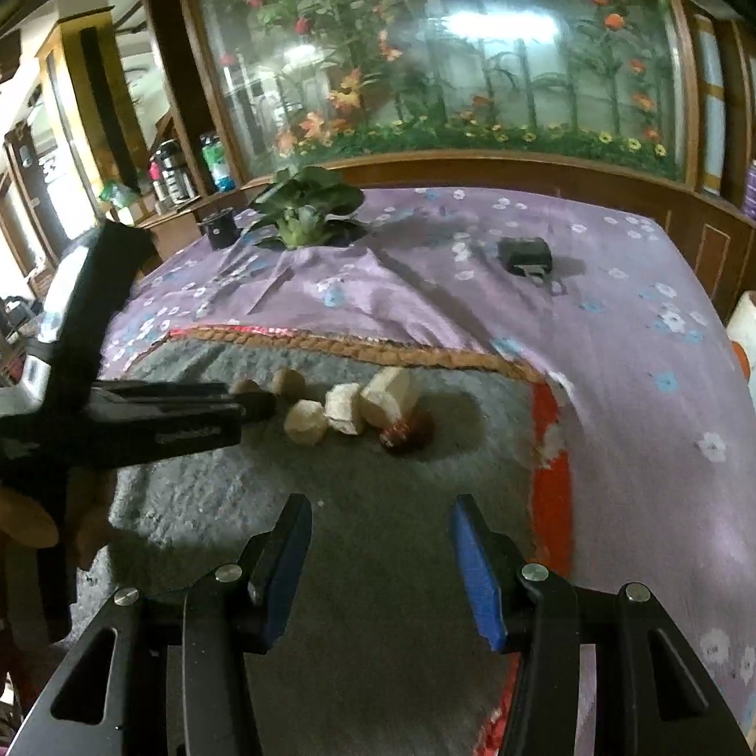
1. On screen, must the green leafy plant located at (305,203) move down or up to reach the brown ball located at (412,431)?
down
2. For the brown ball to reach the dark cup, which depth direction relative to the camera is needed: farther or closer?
farther
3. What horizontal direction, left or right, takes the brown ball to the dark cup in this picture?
left
